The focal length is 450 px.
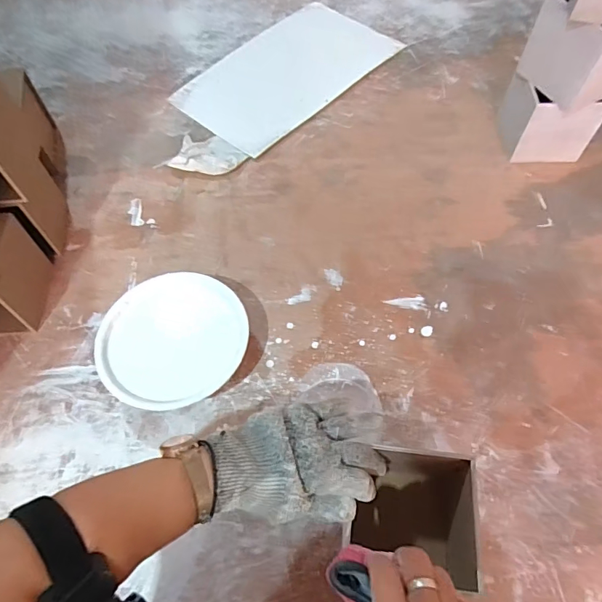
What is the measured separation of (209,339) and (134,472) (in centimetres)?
23.6

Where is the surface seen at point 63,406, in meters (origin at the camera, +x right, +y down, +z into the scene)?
(-0.287, 0.128, 0.548)

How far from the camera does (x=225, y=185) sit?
72.0cm

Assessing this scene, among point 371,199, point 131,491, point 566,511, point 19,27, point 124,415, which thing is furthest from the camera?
point 19,27

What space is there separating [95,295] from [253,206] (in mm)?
261

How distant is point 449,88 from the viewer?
2.718ft

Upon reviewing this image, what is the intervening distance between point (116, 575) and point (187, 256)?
1.497 ft

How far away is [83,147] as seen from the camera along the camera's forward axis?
773mm

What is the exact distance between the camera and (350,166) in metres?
0.73

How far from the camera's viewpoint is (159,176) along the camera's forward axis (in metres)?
0.73

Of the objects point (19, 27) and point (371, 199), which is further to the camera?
point (19, 27)

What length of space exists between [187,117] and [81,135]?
0.592ft

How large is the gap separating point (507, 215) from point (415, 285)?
0.647ft

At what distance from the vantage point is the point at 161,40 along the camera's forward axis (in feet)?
2.95

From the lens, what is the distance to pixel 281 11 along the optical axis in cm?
96.4

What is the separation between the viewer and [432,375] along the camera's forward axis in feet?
1.81

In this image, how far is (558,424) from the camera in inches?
20.37

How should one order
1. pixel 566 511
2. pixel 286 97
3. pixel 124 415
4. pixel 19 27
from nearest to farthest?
pixel 566 511
pixel 124 415
pixel 286 97
pixel 19 27

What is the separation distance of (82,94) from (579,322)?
0.89 metres

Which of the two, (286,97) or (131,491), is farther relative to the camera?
(286,97)

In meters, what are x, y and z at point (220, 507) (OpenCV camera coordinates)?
(-0.058, 0.150, 0.322)

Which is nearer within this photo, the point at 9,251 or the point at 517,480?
the point at 517,480

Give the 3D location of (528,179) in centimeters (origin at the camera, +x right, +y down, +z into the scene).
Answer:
(36.5, -19.3, 71.8)
